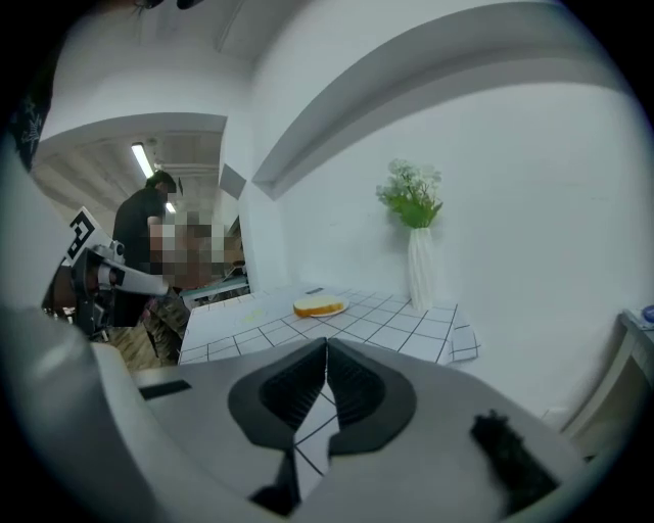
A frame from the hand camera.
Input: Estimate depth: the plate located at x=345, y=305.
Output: 0.451 m
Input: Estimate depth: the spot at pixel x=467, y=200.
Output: 0.290 m
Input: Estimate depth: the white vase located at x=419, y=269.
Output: 0.351 m
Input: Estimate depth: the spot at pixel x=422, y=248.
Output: 0.343 m
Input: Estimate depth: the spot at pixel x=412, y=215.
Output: 0.329 m
